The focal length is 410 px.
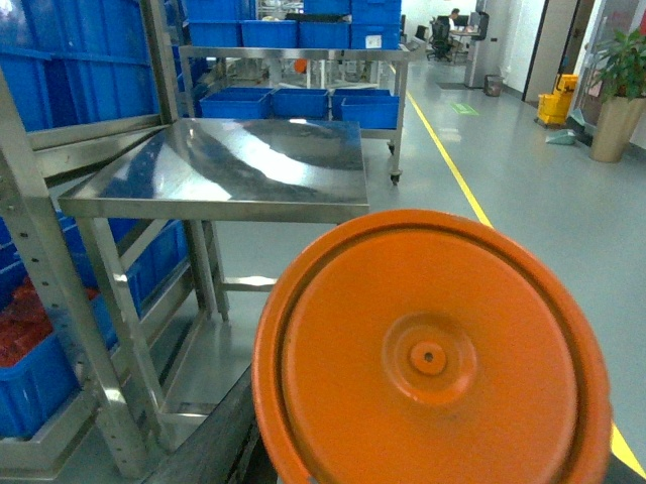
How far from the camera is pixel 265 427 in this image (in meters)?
0.065

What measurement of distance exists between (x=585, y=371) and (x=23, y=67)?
1.026m

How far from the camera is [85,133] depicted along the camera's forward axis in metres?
0.846

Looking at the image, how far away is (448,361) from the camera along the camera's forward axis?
0.226ft

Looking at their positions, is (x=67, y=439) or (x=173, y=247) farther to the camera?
(x=173, y=247)

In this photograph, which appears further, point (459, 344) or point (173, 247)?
point (173, 247)

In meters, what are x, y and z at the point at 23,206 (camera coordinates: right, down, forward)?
(-0.474, -0.071, 0.627)

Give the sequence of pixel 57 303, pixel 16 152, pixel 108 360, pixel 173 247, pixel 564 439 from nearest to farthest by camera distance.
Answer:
1. pixel 564 439
2. pixel 16 152
3. pixel 57 303
4. pixel 108 360
5. pixel 173 247

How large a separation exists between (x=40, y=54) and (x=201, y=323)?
3.182ft

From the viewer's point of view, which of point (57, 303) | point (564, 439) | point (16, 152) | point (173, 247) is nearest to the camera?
point (564, 439)

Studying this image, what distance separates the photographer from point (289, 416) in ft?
0.215

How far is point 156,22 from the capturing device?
105.4 cm

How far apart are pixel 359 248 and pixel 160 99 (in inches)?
49.84

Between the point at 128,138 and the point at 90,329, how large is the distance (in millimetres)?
450

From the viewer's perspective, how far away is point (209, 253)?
56.09 inches

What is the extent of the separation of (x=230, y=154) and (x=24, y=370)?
1.897ft

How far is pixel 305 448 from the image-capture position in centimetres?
6.5

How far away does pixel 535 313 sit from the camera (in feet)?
0.217

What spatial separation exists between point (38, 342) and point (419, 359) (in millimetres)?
1117

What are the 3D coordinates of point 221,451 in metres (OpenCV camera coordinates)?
(-0.017, 0.032, 0.064)

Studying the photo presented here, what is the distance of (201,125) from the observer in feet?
3.807

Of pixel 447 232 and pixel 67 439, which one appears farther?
pixel 67 439

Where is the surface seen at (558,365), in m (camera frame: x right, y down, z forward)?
(0.037, 0.018, 0.065)
